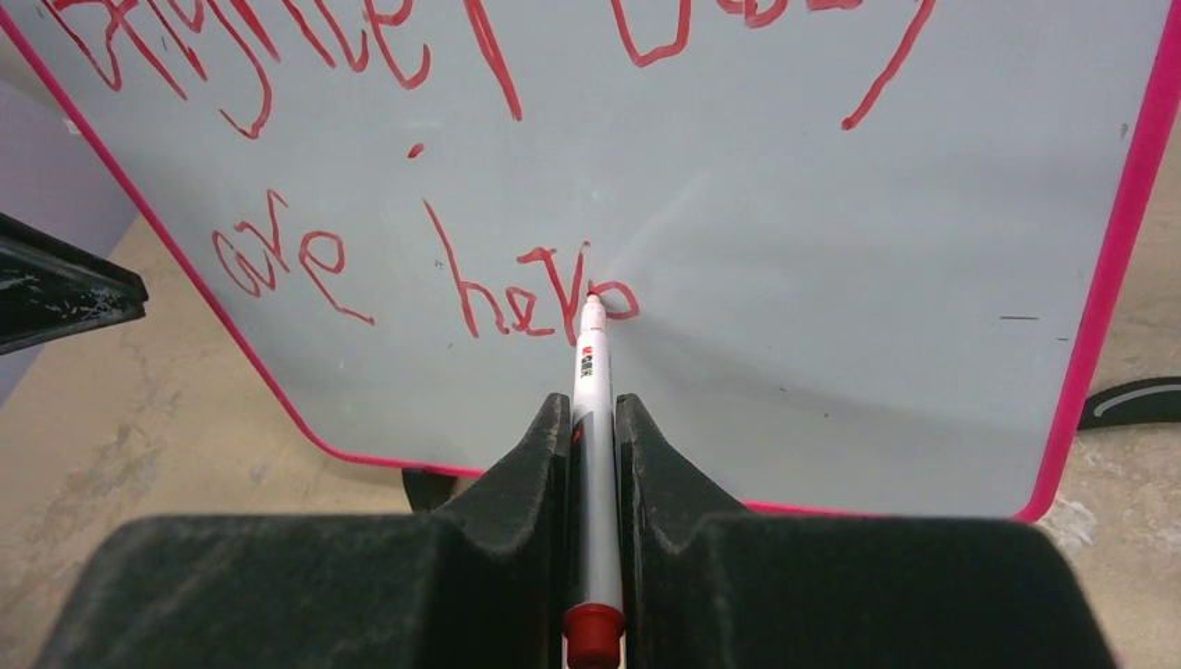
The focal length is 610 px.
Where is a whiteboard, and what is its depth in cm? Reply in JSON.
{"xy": [818, 173], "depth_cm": 15.6}
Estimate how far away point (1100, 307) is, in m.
0.153
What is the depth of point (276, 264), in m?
0.254
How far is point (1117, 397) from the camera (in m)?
0.234
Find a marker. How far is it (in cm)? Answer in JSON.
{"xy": [588, 414], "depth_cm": 13.8}
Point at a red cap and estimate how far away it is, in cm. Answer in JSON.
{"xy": [584, 637], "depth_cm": 6.7}
